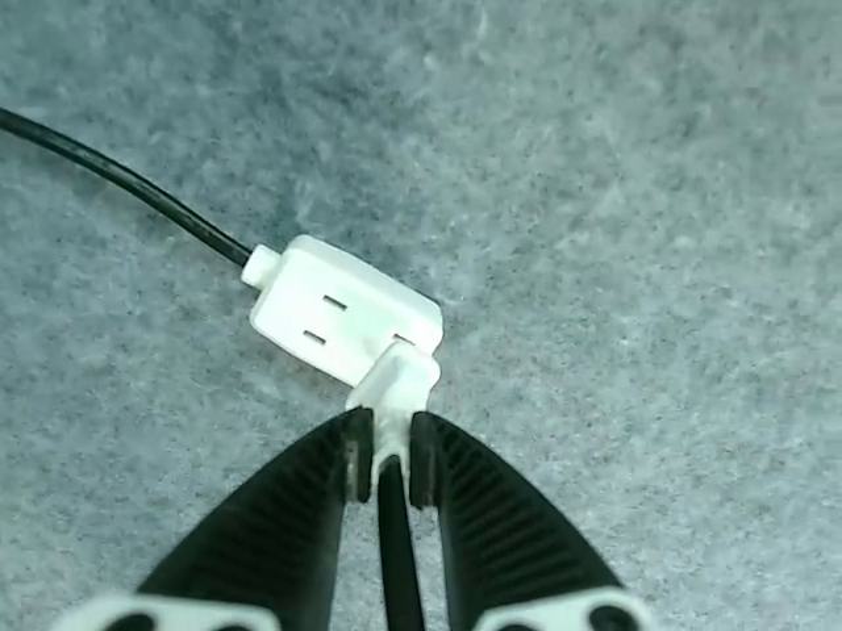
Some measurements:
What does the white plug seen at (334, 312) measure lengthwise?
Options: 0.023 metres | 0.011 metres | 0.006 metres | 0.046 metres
0.046 metres
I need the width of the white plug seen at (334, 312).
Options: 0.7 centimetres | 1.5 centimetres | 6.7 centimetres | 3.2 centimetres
3.2 centimetres
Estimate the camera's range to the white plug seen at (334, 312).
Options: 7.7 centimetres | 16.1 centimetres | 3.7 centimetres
16.1 centimetres
